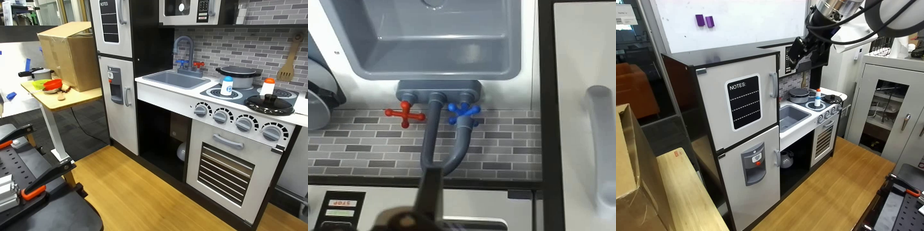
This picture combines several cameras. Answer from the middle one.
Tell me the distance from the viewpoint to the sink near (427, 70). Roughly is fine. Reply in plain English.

Around 60 cm.

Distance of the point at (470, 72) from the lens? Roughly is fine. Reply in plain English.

Its depth is about 59 cm.

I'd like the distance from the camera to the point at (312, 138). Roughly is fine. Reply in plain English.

Depth: 68 cm.

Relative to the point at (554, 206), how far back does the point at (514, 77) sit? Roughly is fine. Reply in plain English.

Close to 32 cm.

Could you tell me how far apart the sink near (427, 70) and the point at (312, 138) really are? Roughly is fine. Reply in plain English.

Approximately 24 cm.

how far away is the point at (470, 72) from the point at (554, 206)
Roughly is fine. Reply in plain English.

Close to 35 cm.

